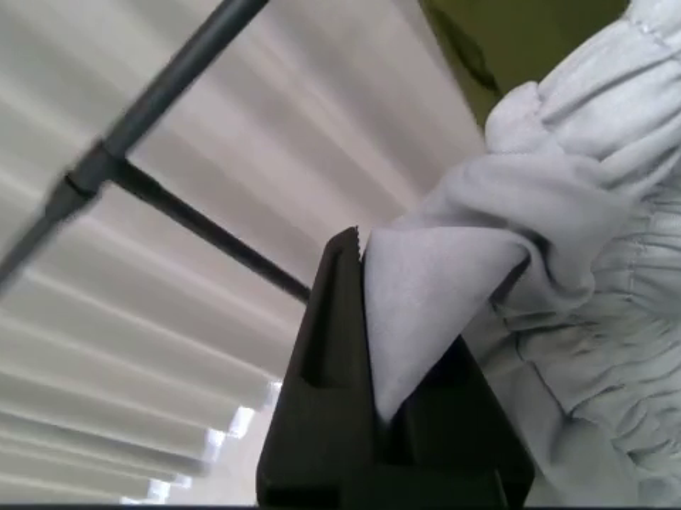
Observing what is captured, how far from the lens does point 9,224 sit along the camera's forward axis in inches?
40.26

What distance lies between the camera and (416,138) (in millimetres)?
1188

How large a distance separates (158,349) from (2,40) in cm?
89.3

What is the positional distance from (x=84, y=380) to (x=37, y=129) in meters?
0.797

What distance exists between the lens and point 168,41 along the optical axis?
34.45 inches

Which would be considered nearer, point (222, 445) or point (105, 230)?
point (105, 230)

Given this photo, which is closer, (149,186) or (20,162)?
(149,186)

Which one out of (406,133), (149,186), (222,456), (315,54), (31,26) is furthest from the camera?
(222,456)

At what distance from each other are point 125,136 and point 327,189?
0.851m

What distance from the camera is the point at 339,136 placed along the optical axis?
3.711ft

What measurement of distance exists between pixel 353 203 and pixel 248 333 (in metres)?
0.560

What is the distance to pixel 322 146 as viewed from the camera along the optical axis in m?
1.141

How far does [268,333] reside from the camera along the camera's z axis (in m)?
1.518

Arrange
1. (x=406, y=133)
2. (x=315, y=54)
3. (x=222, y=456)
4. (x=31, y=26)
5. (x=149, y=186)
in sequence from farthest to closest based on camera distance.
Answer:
(x=222, y=456) > (x=406, y=133) > (x=315, y=54) > (x=31, y=26) > (x=149, y=186)

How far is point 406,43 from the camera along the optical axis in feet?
3.366

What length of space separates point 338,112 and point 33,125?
2.120 feet

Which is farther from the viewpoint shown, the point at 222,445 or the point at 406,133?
the point at 222,445

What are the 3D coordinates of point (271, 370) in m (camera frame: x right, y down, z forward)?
(-0.238, 0.406, 1.598)

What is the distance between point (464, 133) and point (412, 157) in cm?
15.2

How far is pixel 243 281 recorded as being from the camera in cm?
132.8

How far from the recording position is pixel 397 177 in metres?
1.239

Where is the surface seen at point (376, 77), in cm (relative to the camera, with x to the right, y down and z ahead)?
(8.4, -40.9, 105.8)

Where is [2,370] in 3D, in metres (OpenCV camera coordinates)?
(-0.951, 0.326, 1.249)
